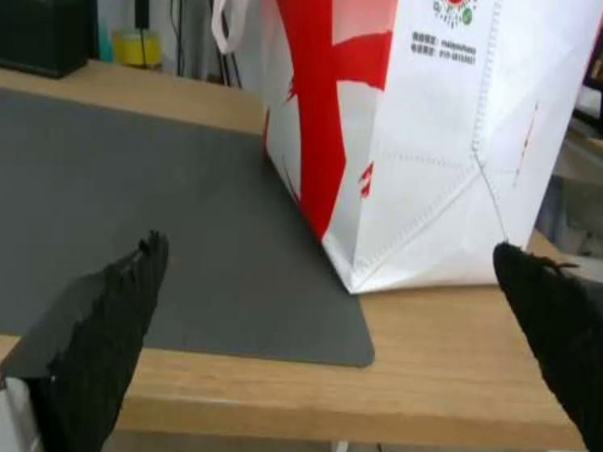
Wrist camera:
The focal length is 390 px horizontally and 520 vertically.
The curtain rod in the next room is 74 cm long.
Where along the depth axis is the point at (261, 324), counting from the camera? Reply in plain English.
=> Relative to the camera, the point at (261, 324) sits at a depth of 33.6 cm.
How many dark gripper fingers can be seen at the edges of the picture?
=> Two gripper fingers.
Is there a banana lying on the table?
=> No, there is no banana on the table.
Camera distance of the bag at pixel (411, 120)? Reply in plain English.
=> From where the picture was taken, the bag at pixel (411, 120) is about 32.4 cm away.
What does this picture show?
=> A white bag with red markings stands on a light wooden table, partly over a dark grey mat, with two black gripper fingers in the foreground.
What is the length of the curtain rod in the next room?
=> 74 cm.
